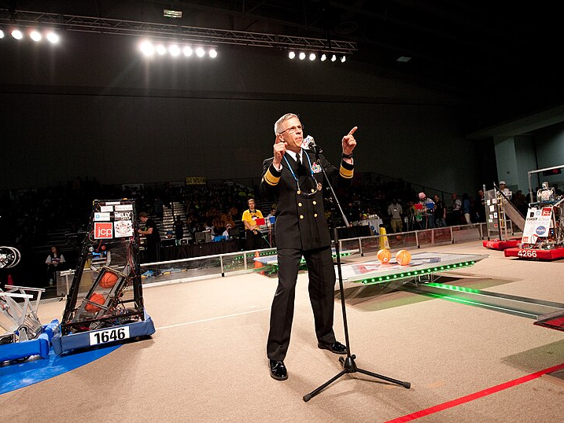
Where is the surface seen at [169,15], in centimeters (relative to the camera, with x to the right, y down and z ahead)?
(-372, -649, 1219)

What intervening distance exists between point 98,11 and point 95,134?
16.6ft

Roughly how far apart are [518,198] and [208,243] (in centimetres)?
1209

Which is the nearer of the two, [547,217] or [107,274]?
[107,274]

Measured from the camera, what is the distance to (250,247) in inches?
372

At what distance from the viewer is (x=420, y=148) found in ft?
66.9

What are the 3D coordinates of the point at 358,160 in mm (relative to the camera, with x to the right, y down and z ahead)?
(4004, -2704, 19203)

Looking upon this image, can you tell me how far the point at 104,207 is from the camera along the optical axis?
11.9 ft

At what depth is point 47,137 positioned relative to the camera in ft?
49.5

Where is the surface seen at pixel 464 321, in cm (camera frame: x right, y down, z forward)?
(164, 99, 328)

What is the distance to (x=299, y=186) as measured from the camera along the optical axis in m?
2.61

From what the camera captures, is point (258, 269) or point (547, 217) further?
point (258, 269)

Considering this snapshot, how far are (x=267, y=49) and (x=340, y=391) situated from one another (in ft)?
54.5

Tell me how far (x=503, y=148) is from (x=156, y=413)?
21980mm

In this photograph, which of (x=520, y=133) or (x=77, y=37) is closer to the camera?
(x=77, y=37)

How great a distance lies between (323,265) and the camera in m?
2.63

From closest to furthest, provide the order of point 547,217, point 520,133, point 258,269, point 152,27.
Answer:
1. point 547,217
2. point 258,269
3. point 152,27
4. point 520,133

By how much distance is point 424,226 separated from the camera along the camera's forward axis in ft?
47.4

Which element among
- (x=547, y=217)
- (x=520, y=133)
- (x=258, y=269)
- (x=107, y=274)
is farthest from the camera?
(x=520, y=133)

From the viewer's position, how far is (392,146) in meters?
19.9

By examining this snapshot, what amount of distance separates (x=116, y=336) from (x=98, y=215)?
46.5 inches

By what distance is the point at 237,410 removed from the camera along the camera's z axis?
202 cm

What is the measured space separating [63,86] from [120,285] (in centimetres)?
1332
